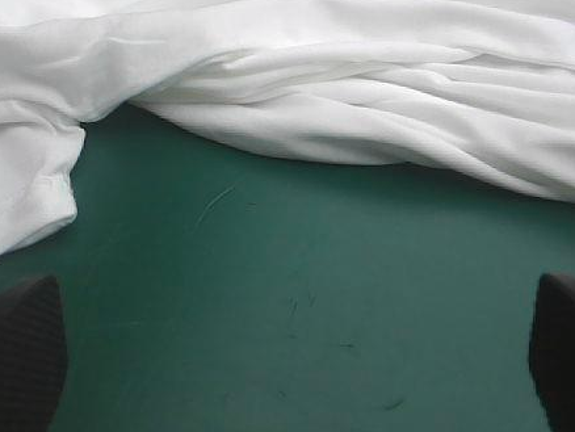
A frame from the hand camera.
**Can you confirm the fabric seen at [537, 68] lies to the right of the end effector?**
yes

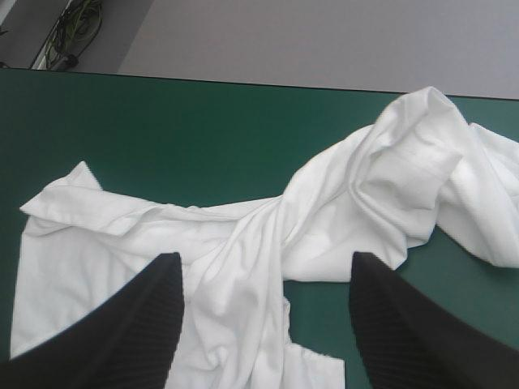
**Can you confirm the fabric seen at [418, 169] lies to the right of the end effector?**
yes

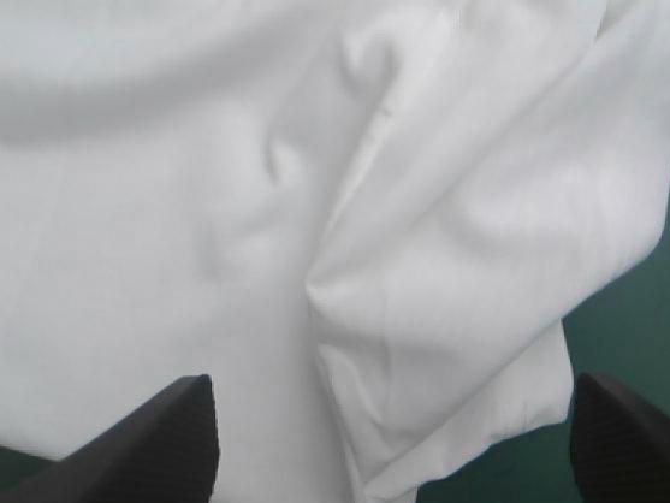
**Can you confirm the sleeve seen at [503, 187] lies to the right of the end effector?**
yes

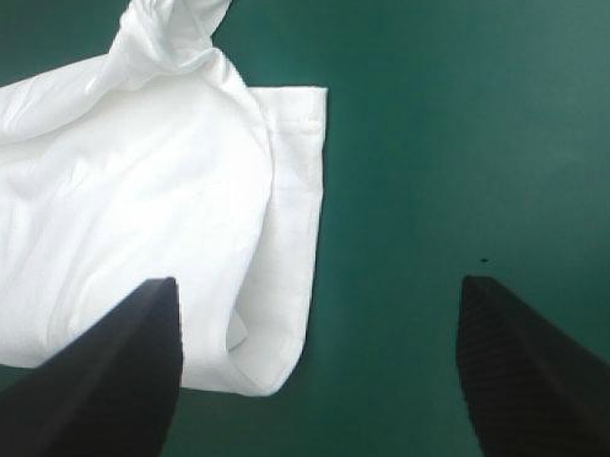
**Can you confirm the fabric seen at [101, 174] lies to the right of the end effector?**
no

